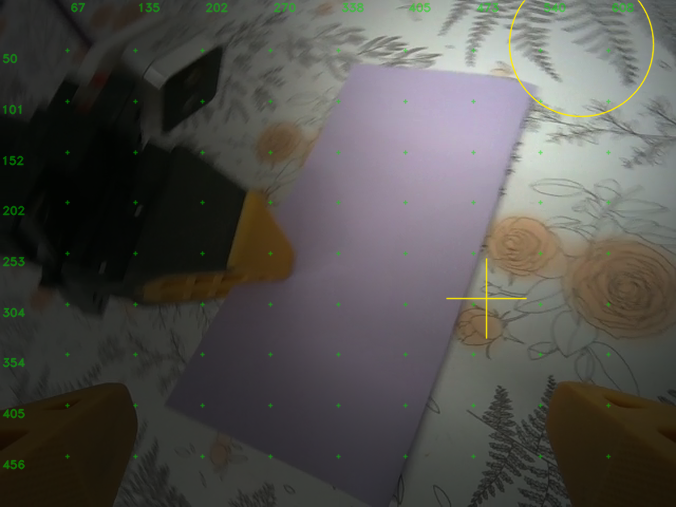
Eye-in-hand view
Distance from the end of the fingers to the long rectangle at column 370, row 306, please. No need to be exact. 104 millimetres
